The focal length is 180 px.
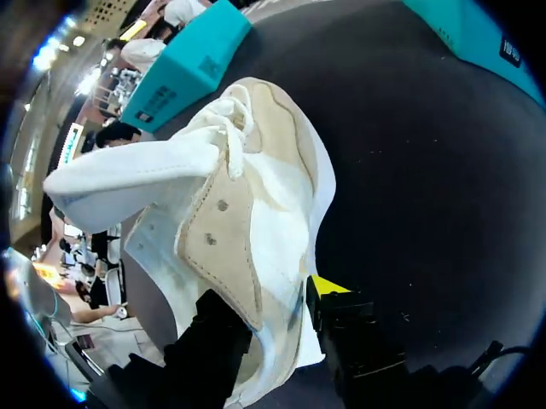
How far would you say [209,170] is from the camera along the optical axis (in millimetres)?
80

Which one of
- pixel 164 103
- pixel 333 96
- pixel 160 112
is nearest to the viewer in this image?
pixel 333 96

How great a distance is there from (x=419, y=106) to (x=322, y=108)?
0.102 metres

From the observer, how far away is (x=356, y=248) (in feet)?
0.433

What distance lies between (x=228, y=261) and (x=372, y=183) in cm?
12.1

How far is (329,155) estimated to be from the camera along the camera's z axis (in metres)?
0.153

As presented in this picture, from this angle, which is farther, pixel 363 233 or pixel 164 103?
pixel 164 103

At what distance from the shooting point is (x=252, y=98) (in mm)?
121

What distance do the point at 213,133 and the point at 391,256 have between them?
14.8 cm

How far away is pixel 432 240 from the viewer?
0.102 meters

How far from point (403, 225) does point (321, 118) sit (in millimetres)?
125

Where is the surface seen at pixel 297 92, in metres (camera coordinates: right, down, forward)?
(0.015, -0.139, 0.181)

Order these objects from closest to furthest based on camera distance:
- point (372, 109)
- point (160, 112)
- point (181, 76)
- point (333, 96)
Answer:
point (372, 109)
point (333, 96)
point (181, 76)
point (160, 112)

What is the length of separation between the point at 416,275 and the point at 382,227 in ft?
0.163

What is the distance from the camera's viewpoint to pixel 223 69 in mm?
269

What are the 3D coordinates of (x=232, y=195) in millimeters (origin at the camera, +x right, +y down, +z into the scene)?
(-24, -6, 80)

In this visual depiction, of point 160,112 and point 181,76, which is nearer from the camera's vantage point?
point 181,76

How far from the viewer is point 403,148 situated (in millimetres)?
121

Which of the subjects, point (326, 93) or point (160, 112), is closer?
point (326, 93)

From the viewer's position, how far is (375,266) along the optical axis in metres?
0.122

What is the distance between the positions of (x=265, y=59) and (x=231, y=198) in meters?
0.289

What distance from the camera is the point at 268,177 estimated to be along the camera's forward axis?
0.103m

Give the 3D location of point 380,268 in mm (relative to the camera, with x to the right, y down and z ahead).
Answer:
(74, 46, 120)
